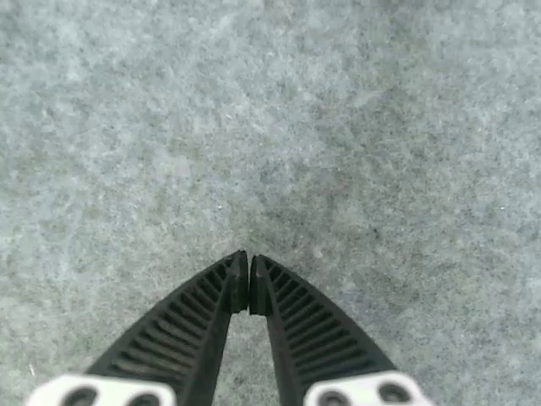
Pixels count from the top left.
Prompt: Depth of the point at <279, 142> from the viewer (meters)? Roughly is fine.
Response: I'd estimate 0.14 m.

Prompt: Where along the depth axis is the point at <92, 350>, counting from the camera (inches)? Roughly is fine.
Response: 5 in, roughly.

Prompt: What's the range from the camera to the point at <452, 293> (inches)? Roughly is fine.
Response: Close to 6 in.

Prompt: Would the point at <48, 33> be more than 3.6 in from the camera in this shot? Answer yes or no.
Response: yes

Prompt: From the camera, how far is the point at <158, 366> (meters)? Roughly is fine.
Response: Estimated at 0.08 m.

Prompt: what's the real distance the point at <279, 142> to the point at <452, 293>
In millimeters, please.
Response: That's roughly 91 mm.

